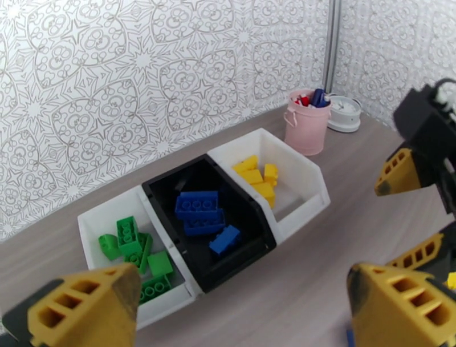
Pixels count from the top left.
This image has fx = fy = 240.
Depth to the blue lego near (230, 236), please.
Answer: 0.326m
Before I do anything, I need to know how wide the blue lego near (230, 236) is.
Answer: 0.024m
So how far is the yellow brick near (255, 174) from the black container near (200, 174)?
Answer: 0.096m
